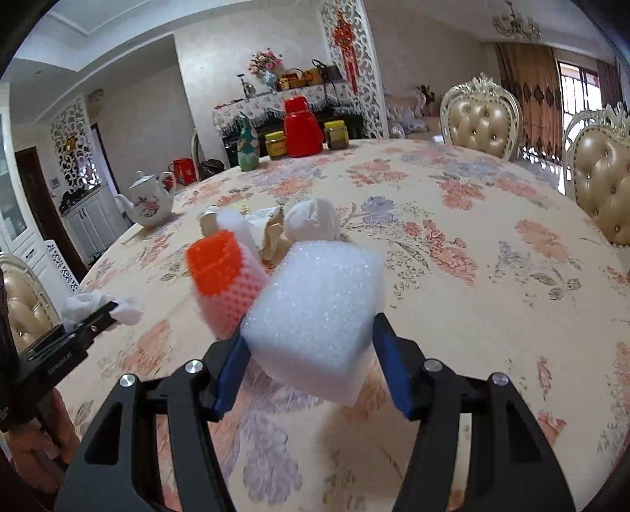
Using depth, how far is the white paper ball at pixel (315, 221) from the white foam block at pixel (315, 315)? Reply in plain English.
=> Straight-line distance, the white paper ball at pixel (315, 221) to the white foam block at pixel (315, 315): 8.1 in.
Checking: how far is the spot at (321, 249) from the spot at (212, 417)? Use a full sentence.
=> The Euclidean distance from the spot at (321, 249) to the spot at (212, 417) measures 3.6 in.
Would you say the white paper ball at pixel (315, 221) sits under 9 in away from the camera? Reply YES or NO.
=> NO
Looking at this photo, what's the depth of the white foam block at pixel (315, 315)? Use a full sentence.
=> The distance between the camera and the white foam block at pixel (315, 315) comes out to 3.7 in.
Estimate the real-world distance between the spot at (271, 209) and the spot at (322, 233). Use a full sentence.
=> From the spot at (271, 209) to the spot at (322, 233) it is 3.7 in.
